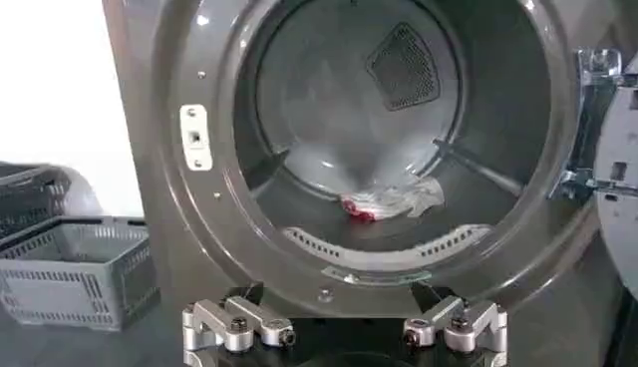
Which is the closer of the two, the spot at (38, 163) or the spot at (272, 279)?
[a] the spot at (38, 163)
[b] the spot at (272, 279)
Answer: [b]
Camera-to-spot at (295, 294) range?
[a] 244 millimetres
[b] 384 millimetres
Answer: [a]
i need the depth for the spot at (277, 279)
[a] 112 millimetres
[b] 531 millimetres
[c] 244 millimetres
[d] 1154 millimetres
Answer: [c]
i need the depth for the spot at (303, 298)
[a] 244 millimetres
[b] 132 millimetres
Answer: [a]
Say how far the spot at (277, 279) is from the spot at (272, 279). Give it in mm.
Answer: 4 millimetres
